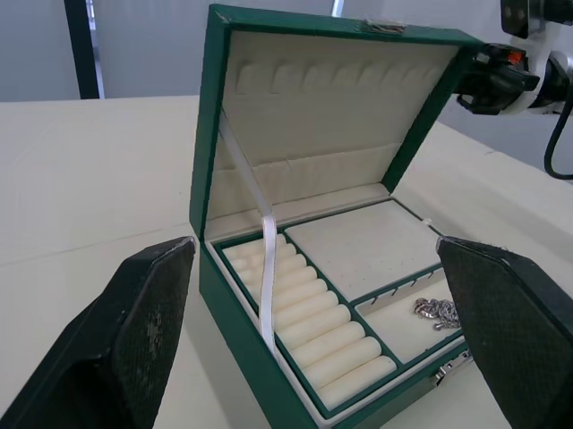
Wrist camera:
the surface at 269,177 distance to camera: 30.7 centimeters.
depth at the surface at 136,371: 6.3 centimeters.
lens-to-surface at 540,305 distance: 6.2 centimeters.
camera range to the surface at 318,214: 34.1 centimeters.
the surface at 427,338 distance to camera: 26.0 centimeters.
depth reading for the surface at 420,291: 29.8 centimeters.
